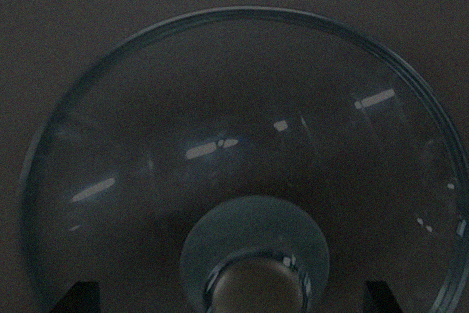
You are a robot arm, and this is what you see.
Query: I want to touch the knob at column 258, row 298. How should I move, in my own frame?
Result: Right 0.9 cm / down 0.9 cm / forward 1.3 cm
